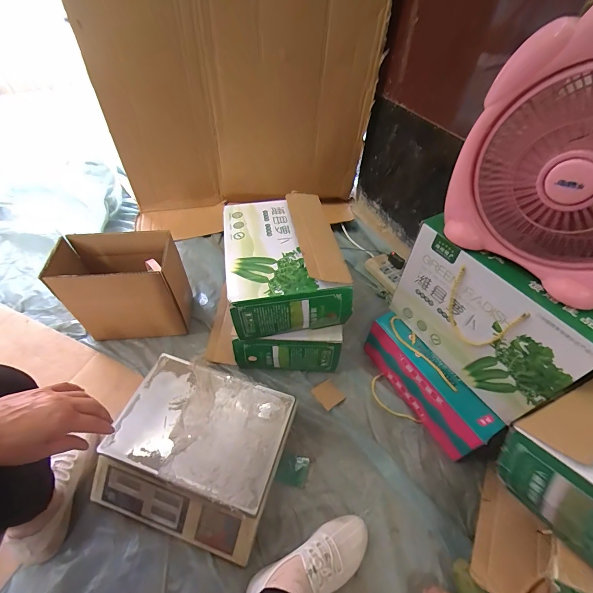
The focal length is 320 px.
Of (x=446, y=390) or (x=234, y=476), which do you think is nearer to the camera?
(x=234, y=476)

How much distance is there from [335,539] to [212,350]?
55.2 cm

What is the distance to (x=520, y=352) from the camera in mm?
568

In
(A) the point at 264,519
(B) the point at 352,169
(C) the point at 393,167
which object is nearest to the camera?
(A) the point at 264,519

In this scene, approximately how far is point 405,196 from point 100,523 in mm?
1185

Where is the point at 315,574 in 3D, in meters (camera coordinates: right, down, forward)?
(0.031, 0.455, 0.531)

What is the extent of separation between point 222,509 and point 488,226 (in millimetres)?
687

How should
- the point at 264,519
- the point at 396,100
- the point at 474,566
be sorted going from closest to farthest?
the point at 474,566, the point at 264,519, the point at 396,100

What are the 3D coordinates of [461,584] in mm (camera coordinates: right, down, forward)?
(292, 512, 576)

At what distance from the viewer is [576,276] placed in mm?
493

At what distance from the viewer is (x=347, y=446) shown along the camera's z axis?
744 millimetres

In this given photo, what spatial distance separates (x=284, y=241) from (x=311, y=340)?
243mm

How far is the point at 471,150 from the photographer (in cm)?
52.2

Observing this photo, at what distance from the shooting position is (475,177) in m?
0.535

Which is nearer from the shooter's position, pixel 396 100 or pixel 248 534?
pixel 248 534

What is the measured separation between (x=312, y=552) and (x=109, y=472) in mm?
411

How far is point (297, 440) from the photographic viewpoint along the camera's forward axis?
743mm

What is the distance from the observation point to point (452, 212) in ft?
1.912

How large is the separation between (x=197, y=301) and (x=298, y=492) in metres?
0.599

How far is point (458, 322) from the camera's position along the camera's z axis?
65.8 centimetres

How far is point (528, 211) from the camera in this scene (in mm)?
499

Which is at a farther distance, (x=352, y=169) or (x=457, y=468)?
(x=352, y=169)

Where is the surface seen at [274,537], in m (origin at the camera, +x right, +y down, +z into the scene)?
(-0.044, 0.482, 0.649)
